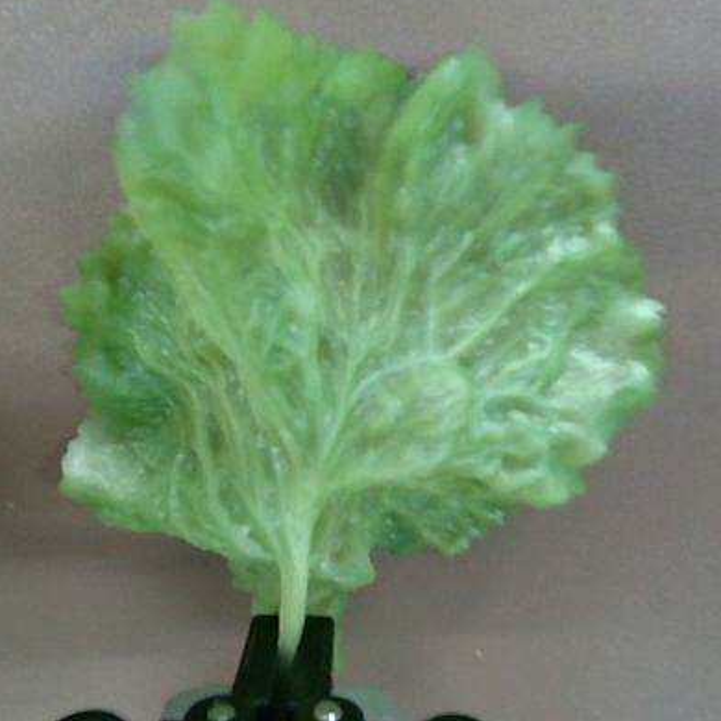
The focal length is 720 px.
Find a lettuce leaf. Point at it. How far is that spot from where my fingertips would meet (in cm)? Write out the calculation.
Where the fingertips would meet: at (296, 661), depth ≈ 16.4 cm
Lettuce leaf: at (350, 324), depth ≈ 12.9 cm
Ahead = object depth - fingertip depth = 12.9 - 16.4 = -3.5 cm
Right of the fingertips ≈ 1.2 cm
Down from the fingertips ≈ -7.4 cm
Straight-line distance = √(ahead² + right² + down²) = √((-3.5)² + 1.2² + (-7.4)²) = 8.3 cm
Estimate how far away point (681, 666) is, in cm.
19.3
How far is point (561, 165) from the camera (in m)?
0.128
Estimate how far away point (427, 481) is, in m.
0.139
